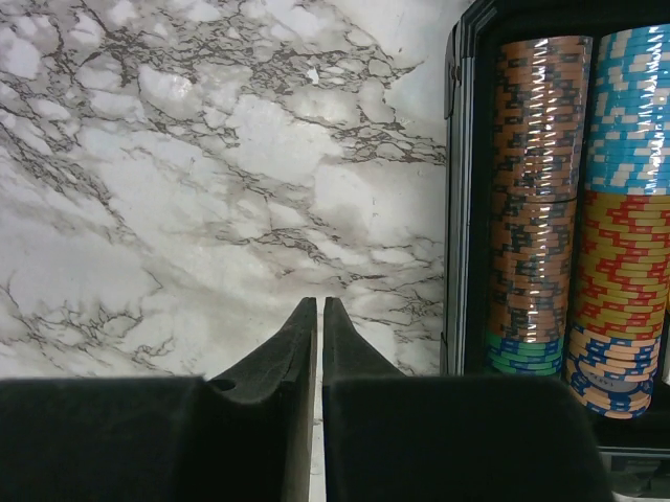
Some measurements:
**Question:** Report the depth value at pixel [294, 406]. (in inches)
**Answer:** 3.2 inches

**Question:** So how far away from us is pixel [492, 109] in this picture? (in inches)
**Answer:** 7.2 inches

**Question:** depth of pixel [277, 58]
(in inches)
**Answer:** 8.7 inches

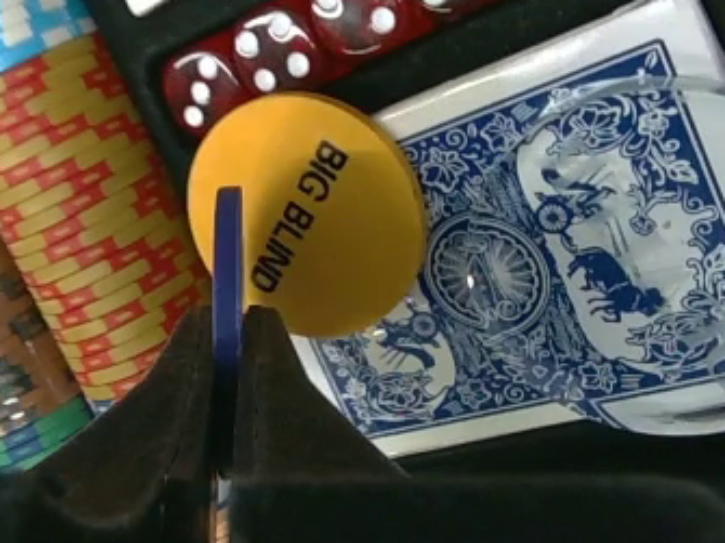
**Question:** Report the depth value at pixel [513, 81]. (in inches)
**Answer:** 5.5 inches

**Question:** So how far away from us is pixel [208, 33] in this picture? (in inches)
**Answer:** 6.3 inches

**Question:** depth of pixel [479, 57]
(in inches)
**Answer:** 5.8 inches

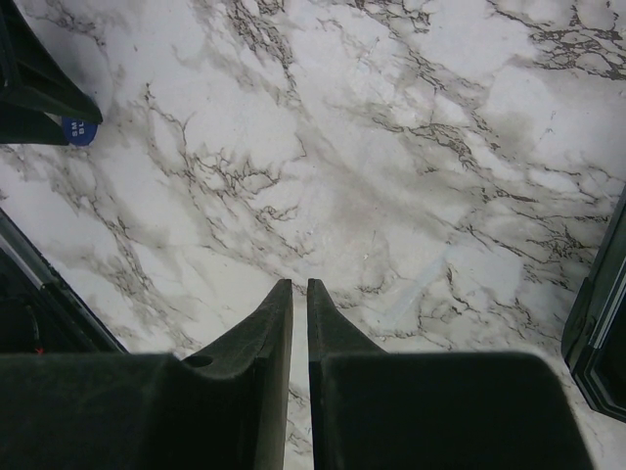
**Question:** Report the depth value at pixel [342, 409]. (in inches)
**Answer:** 1.2 inches

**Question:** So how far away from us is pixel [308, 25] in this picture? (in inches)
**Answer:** 9.8 inches

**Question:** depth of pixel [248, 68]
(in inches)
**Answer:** 10.7 inches

